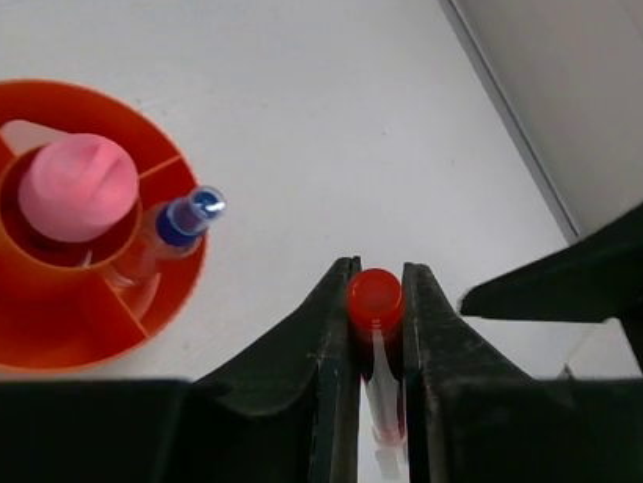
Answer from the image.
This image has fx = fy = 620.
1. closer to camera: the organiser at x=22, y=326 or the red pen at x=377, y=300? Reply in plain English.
Measured from the camera, the closer of the organiser at x=22, y=326 and the red pen at x=377, y=300 is the red pen.
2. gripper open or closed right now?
Closed on a slim object
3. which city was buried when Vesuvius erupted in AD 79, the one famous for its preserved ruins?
That was Pompeii.
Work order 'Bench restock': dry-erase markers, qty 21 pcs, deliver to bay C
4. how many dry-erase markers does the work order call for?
It calls for 21 pcs.
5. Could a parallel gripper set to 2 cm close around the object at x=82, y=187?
No.
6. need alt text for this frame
Black gripper fingers around a red-topped pen-like object, with a round orange organiser on a white surface.
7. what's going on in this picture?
A black gripper has a slim red-ended item between its fingers over a white surface, next to a round orange container holding a pink rounded object and a clear blue-capped item.
